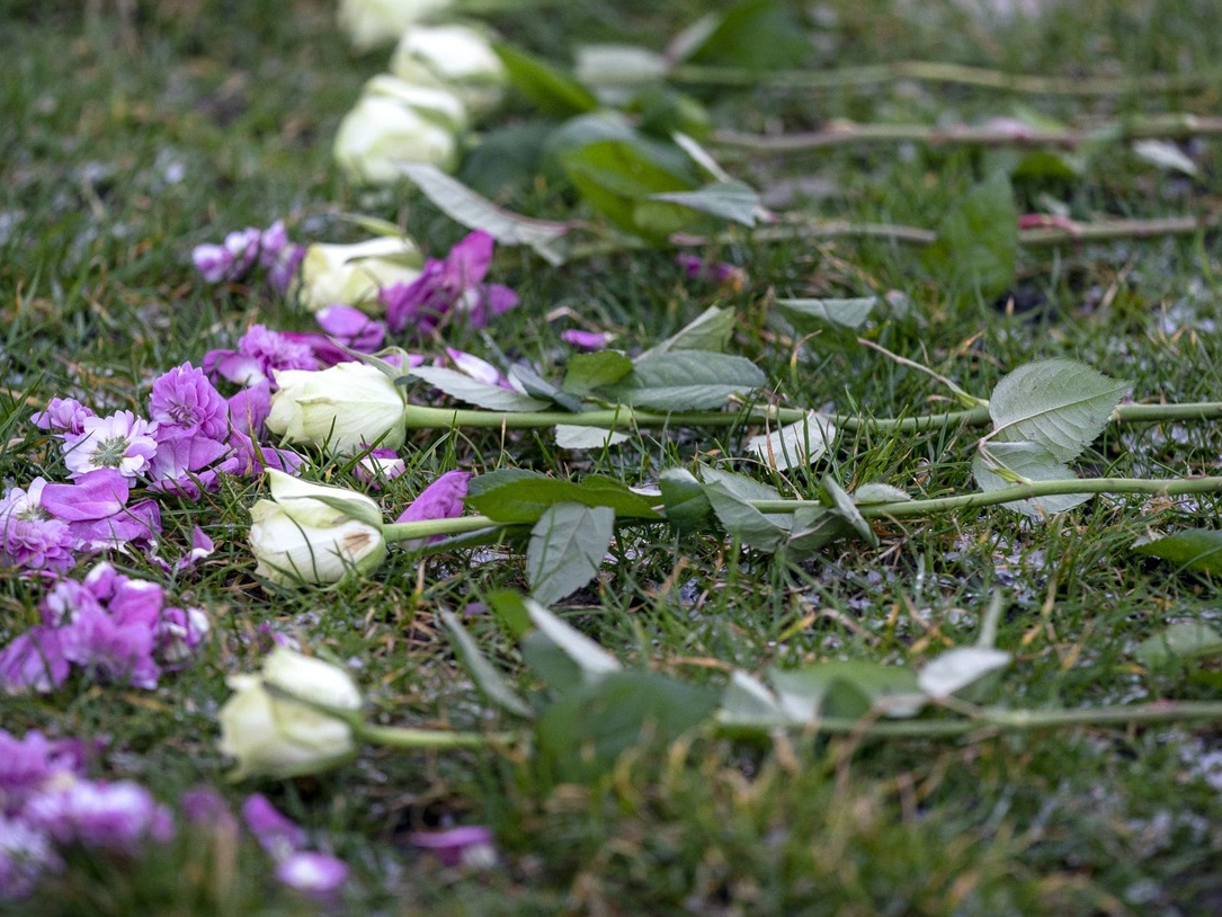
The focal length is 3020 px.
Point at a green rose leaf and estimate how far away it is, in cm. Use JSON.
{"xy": [549, 493], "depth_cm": 103.0}
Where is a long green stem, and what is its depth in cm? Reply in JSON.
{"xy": [981, 718], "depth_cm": 93.5}
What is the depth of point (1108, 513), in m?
1.077
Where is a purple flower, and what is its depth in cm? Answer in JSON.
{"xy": [99, 816], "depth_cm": 89.2}
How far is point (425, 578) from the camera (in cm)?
105.7
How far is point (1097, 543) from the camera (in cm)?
105.0
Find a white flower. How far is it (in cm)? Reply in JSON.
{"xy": [287, 715], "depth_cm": 92.8}
